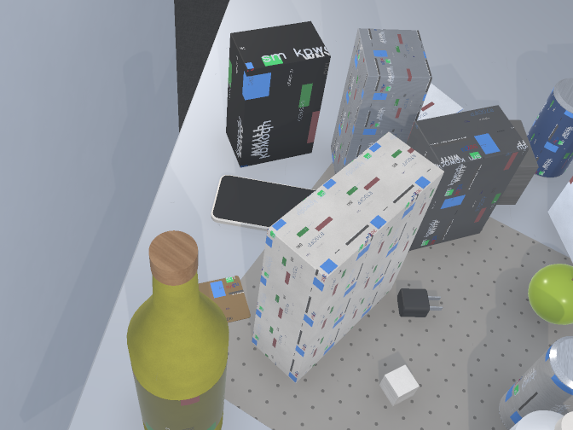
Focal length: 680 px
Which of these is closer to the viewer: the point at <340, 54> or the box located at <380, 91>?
the box located at <380, 91>
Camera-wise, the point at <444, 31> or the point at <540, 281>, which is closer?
the point at <540, 281>
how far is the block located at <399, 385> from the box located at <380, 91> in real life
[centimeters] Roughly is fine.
30 cm
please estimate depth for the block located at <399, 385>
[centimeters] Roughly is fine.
68 cm
